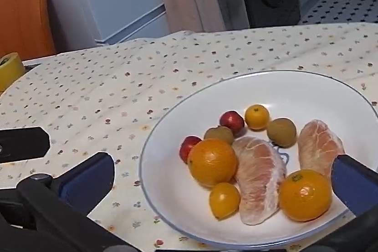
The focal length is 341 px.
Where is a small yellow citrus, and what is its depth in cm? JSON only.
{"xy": [224, 200], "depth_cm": 24.5}
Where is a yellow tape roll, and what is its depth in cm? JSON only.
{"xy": [5, 71], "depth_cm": 58.6}
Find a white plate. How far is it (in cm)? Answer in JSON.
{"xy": [330, 93], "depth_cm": 31.4}
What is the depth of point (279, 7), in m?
2.00
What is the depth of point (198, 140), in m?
0.31
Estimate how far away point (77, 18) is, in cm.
112.5
